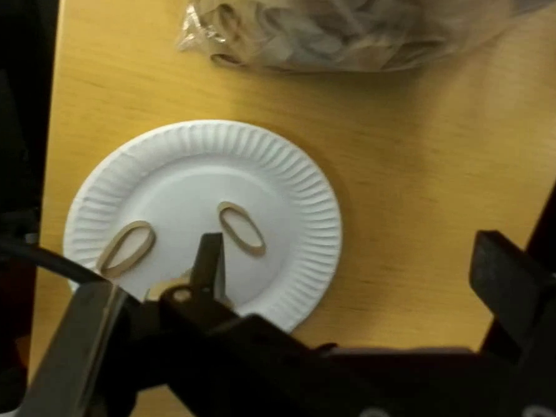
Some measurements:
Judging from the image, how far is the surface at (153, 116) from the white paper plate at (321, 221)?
0.164m
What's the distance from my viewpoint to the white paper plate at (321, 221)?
0.398m
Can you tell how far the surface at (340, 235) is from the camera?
0.405m
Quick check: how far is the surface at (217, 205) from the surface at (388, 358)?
0.286m
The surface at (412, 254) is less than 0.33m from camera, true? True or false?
false
